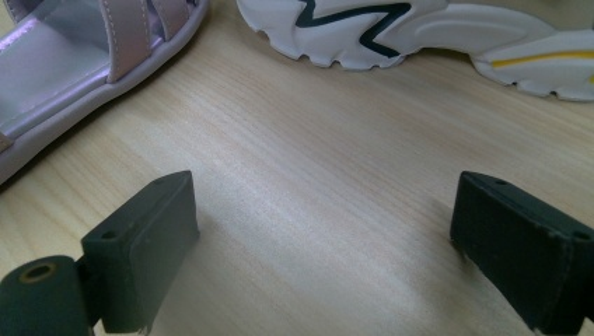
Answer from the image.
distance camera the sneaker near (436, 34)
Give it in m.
0.122 m

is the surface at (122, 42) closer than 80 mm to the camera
no

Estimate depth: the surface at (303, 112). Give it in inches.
4.9 in

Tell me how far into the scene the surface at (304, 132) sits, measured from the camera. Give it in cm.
11.9 cm

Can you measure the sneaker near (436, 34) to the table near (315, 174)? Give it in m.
0.075 m

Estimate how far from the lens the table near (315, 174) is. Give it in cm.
11.0 cm

